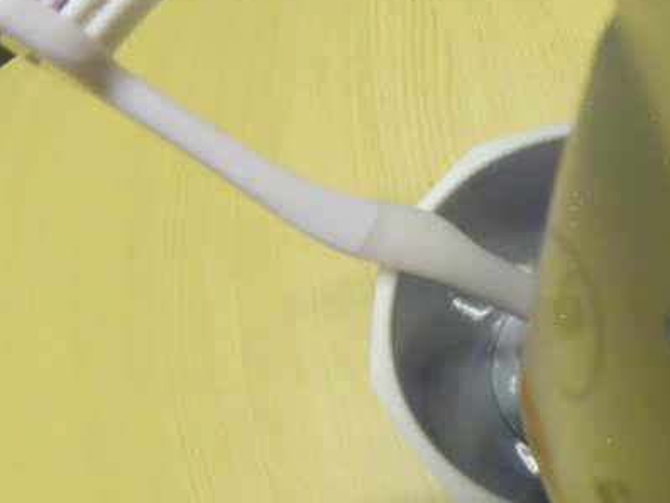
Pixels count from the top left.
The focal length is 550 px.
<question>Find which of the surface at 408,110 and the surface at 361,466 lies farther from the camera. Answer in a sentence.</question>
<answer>The more distant is the surface at 408,110.</answer>
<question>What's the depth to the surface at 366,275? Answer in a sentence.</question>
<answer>The depth is 253 millimeters.</answer>
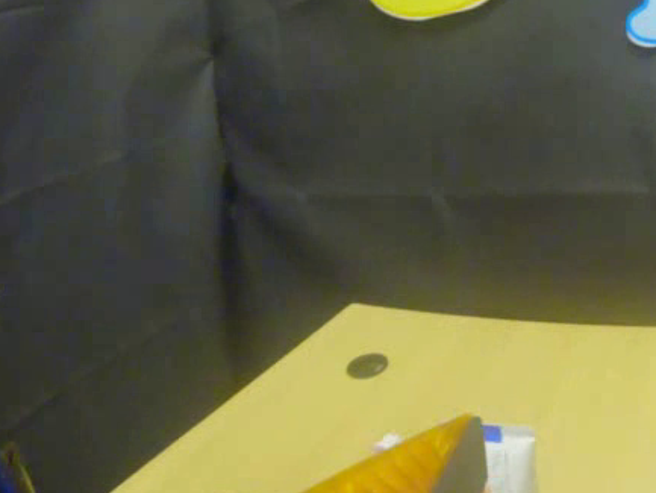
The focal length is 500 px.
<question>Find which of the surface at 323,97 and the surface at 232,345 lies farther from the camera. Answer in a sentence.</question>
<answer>The more distant is the surface at 232,345.</answer>
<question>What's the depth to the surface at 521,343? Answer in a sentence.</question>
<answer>The depth is 540 millimeters.</answer>
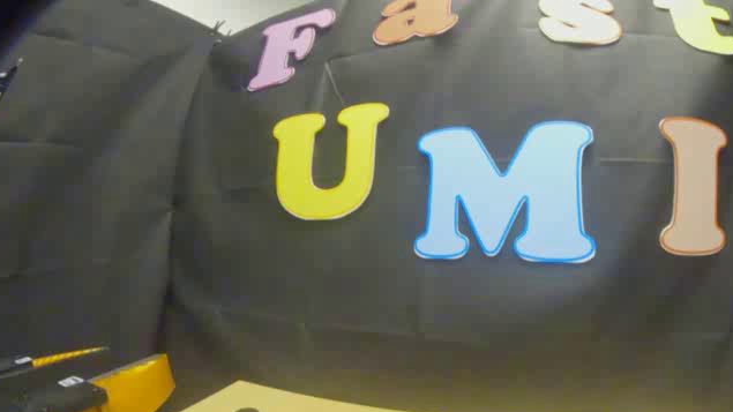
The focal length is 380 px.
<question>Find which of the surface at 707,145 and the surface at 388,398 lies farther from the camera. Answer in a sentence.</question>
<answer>The more distant is the surface at 388,398.</answer>
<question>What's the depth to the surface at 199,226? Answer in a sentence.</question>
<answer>The depth is 1053 millimeters.</answer>
